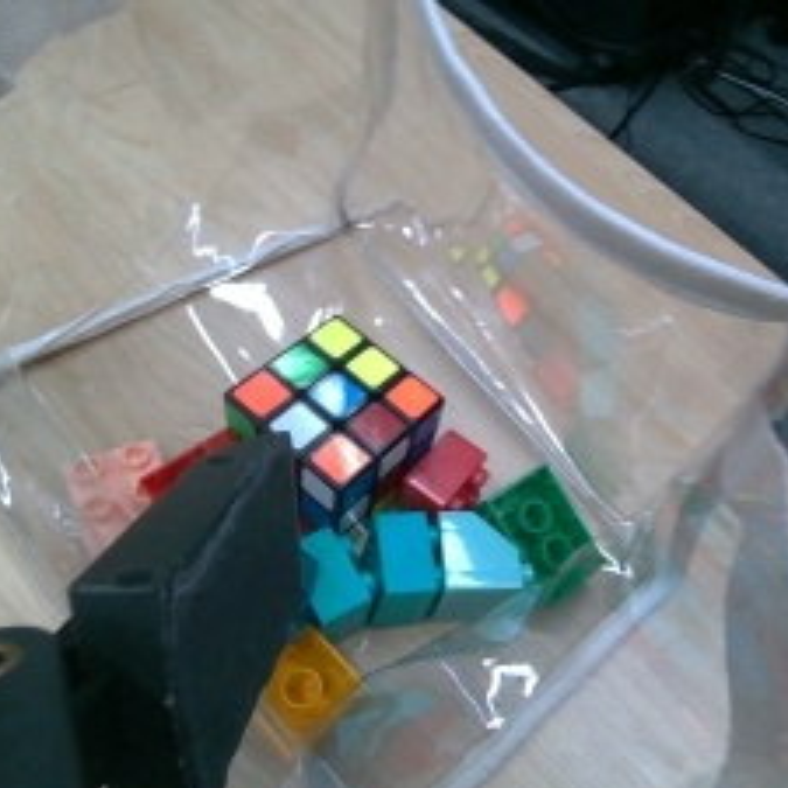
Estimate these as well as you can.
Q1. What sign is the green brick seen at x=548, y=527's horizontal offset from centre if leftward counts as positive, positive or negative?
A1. negative

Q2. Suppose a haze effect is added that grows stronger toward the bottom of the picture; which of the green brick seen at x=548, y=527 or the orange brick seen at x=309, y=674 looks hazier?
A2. the orange brick

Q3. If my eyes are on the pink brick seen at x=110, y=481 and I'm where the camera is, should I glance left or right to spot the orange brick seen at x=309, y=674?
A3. right

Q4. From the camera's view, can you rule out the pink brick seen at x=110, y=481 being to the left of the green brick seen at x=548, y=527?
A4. no

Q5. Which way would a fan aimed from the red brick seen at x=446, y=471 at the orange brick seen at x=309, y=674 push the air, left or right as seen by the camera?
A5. left

